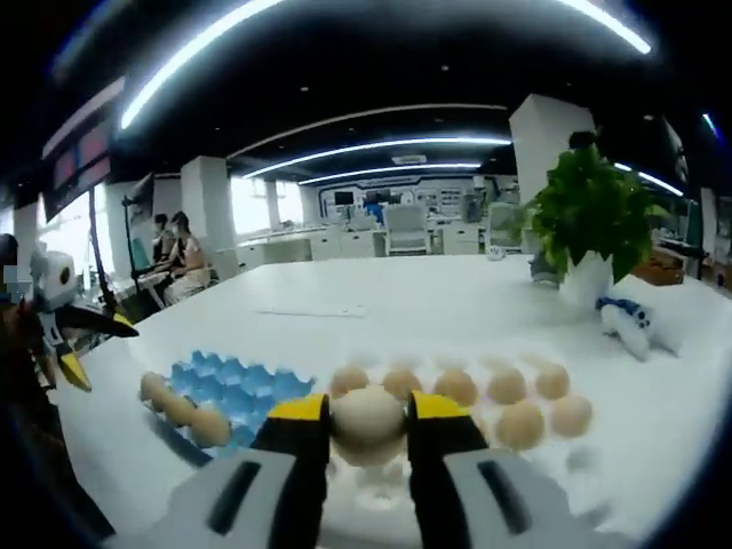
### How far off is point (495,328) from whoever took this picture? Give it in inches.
14.0 inches

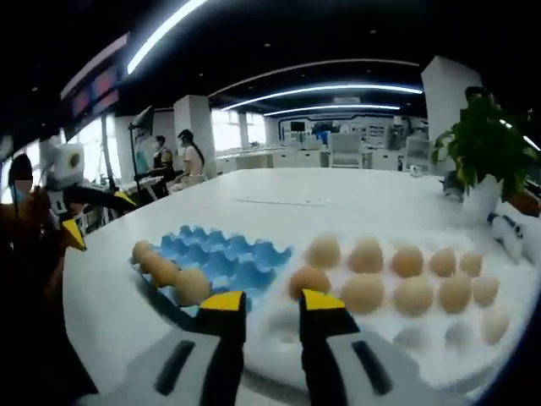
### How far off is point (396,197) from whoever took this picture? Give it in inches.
16.8 inches

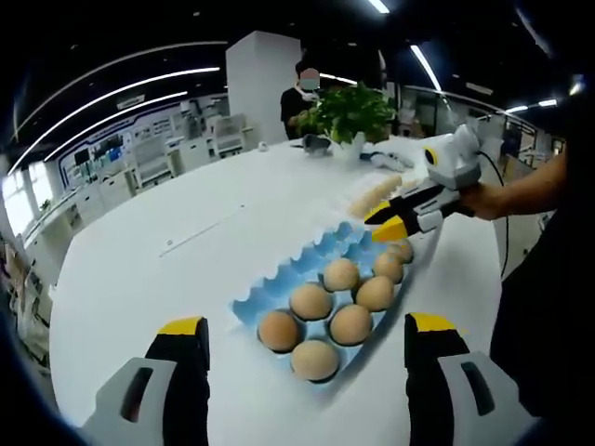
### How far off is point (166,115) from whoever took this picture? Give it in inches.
174.2 inches

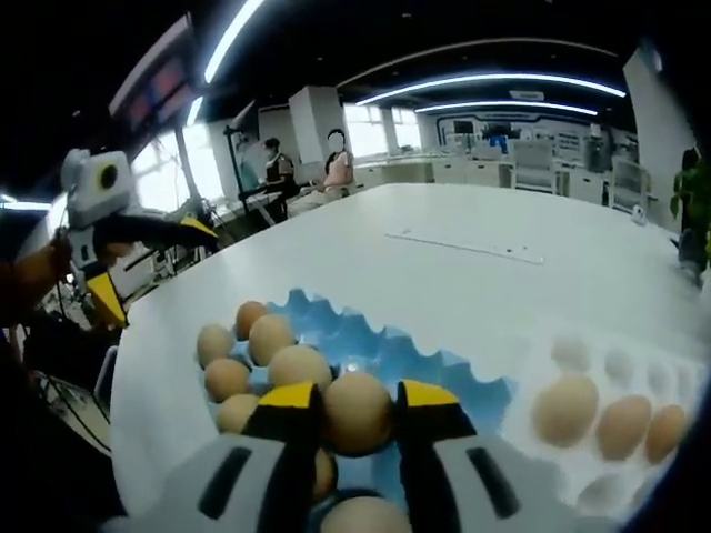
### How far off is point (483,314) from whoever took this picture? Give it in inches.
8.2 inches

